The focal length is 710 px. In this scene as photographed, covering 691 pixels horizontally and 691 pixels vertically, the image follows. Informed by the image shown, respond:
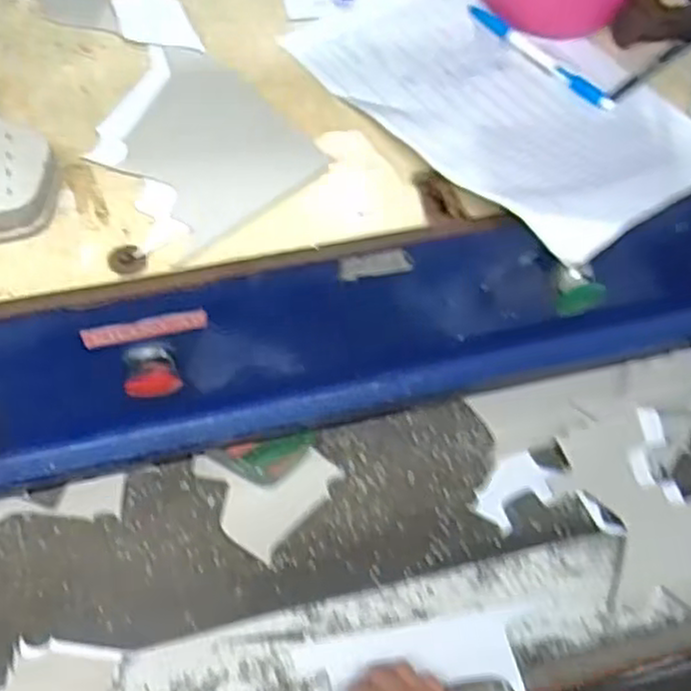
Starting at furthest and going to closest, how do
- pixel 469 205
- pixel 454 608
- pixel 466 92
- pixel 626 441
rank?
pixel 626 441
pixel 454 608
pixel 466 92
pixel 469 205

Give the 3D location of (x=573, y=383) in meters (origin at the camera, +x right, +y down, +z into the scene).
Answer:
(0.238, 0.043, 0.774)

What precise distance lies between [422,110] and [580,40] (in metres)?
0.17

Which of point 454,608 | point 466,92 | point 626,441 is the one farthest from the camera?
point 626,441

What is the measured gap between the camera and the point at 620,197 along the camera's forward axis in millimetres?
478

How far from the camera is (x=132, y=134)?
49.8 centimetres

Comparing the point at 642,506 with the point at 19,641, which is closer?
the point at 19,641

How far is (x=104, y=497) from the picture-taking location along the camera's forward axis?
2.045 feet

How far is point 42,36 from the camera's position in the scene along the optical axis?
0.54 m

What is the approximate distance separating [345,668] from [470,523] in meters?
0.18

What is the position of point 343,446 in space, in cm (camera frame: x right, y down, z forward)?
(-0.3, 9.9, 68.5)

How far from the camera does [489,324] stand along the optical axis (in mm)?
612

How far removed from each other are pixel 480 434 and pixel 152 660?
1.224ft

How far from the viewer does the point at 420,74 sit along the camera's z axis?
22.51 inches

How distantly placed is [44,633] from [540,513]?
45.8cm

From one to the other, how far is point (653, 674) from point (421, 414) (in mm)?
1106

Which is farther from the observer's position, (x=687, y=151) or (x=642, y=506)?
(x=642, y=506)

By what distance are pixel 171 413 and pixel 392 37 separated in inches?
13.73

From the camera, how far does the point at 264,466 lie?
2.077 feet

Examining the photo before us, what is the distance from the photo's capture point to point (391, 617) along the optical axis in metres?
0.63

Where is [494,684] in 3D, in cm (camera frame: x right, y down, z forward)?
(12.6, 28.8, 59.6)

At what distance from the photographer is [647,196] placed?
19.01 inches

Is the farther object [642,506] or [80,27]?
[642,506]
